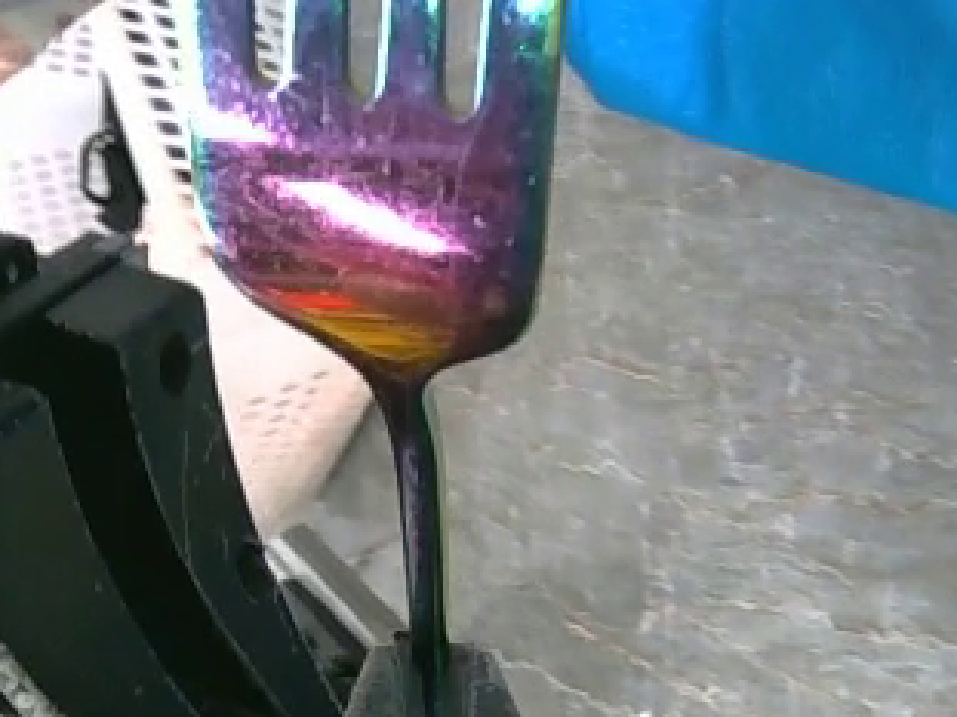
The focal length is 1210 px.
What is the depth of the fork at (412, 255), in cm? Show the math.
Physical size: about 3.0 cm
Opposite edges: (216, 255), (540, 255)
Size in the image = 540 - 216 = 324 px
Depth = focal length * physical size / size in the image = 1210 * 3.0 / 324 = 11.2 cm
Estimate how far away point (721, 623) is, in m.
0.343
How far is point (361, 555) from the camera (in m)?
0.566
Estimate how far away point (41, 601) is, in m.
0.136
